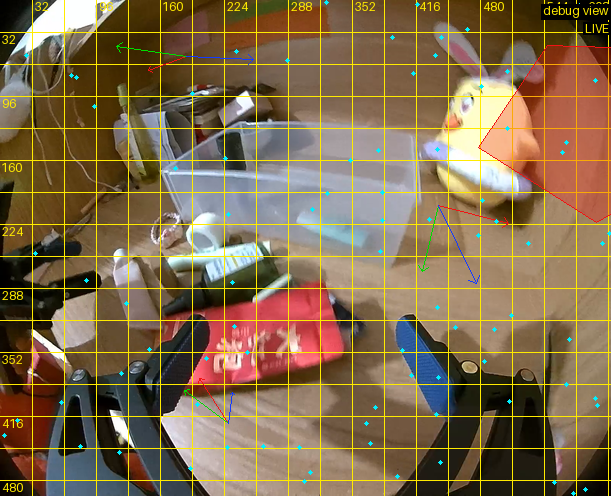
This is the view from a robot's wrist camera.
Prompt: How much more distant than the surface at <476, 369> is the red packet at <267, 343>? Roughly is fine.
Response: Roughly 69 mm

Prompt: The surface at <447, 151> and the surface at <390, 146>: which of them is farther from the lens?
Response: The surface at <390, 146>

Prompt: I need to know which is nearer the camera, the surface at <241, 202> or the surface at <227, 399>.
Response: The surface at <227, 399>

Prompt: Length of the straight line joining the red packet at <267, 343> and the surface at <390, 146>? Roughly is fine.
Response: Roughly 267 mm

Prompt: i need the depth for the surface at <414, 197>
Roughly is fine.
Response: Roughly 145 mm

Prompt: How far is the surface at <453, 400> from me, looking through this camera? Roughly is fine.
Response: Roughly 52 mm

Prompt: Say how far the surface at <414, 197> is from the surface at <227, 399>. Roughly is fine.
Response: Roughly 187 mm

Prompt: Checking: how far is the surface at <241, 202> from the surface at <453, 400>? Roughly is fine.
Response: Roughly 218 mm

